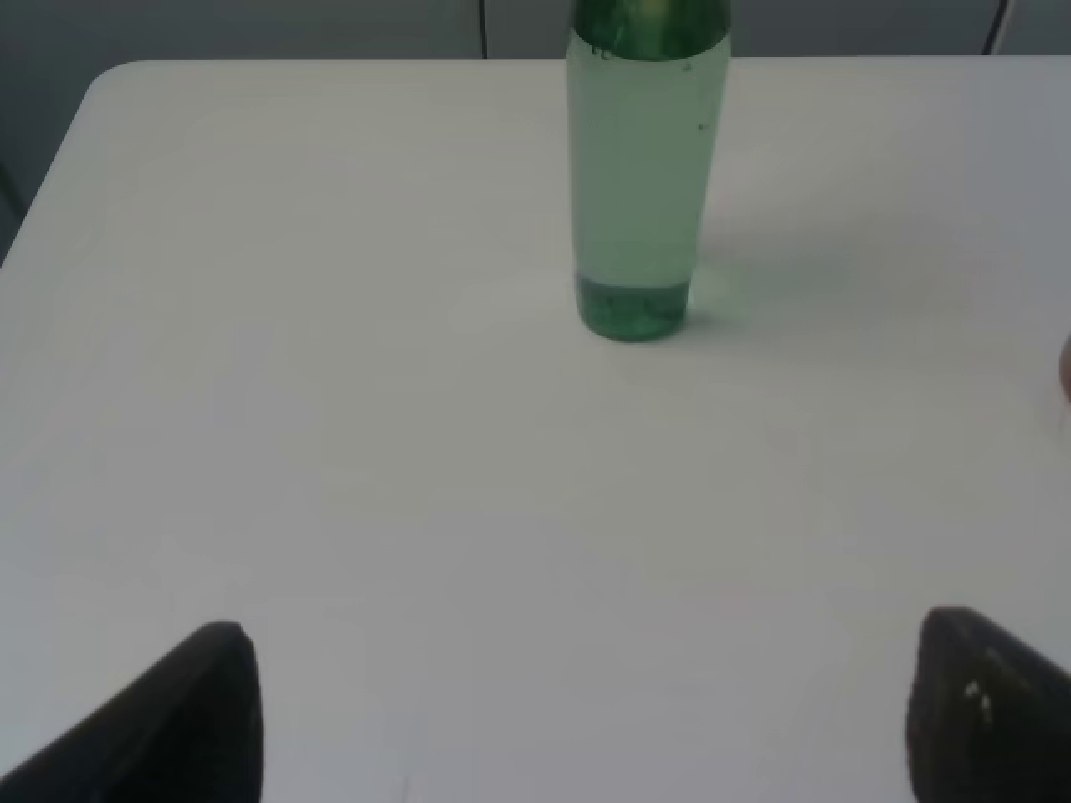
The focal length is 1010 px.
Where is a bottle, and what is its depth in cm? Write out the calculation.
Pixel: (645, 186)
Edges: (571, 171), (708, 171)
Apparent size = 708 - 571 = 137 px
True size: about 5.5 cm
Depth = focal length * true size / apparent size = 1010 * 5.5 / 137 = 40.5 cm
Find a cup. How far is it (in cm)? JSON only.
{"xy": [1066, 367], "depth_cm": 43.9}
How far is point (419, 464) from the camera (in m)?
0.439
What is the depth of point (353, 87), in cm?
62.3
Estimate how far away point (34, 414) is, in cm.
46.4
